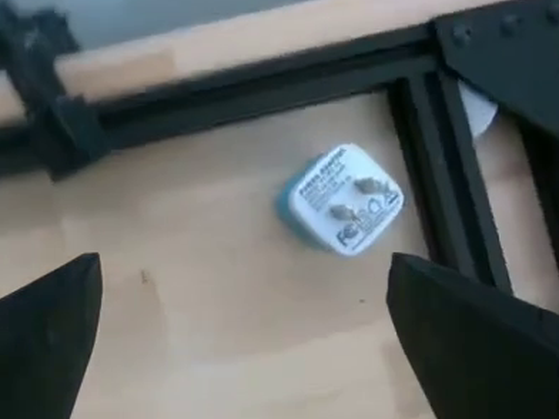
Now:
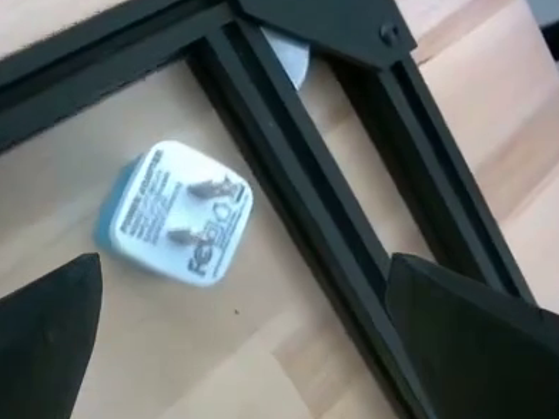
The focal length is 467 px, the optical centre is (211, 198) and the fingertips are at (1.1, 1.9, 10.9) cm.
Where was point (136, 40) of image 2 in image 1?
[348, 69]
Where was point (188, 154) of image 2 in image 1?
[364, 158]
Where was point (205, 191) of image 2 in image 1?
[366, 185]
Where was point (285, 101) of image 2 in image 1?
[459, 145]
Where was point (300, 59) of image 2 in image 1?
[485, 114]
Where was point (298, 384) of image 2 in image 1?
[394, 381]
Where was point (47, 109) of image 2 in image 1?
[263, 104]
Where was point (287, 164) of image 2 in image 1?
[443, 193]
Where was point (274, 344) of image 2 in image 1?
[385, 337]
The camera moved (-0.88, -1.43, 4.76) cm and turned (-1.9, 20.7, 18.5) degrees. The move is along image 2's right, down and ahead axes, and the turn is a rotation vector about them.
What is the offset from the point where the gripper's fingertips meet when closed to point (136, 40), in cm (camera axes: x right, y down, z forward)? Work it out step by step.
Match in image 1: (348, 69)
Lens distortion: small
With the camera's turn undone = (348, 69) rotated by (1.9, -20.7, -18.5) degrees = (129, 46)
Parallax in x = 129 - 136 = -7 px, too small to triangulate
Depth by eye ≈ 14.0 cm
Right of the camera = (x - centre x) · depth / focal length = (136 - 211) · 14.0 / 467 = -2.2 cm
Down from the camera = (y - centre y) · depth / focal length = (40 - 198) · 14.0 / 467 = -4.7 cm
Offset = (right, down, depth) - fingertips = (-2.2, -4.7, 14.0) - (1.1, 1.9, 10.9) = (-3.3, -6.6, 3.1) cm
Is that point where the fingertips would close? no
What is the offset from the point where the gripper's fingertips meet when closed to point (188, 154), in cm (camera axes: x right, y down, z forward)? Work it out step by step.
Match in image 1: (364, 158)
Lens distortion: small
With the camera's turn undone = (364, 158) rotated by (1.9, -20.7, -18.5) degrees = (171, 126)
Parallax in y = 126 - 154 = -28 px
Pixels from centre = 126 - 198 = -72 px
Depth = (focal length · move down - pixels from centre · move ahead) / parallax = (467 · (-1.43) - (-72) · 4.76) / (-28) = (-667.81 - (-342.72)) / (-28) = -325.09 / (-28) = 11.6 cm
Right of the camera = (x - centre x) · depth / focal length = (188 - 211) · 11.6 / 467 = -0.6 cm
Down from the camera = (y - centre y) · depth / focal length = (154 - 198) · 11.6 / 467 = -1.1 cm
Offset = (right, down, depth) - fingertips = (-0.6, -1.1, 11.6) - (1.1, 1.9, 10.9) = (-1.7, -3.0, 0.7) cm
Is that point where the fingertips would close? no
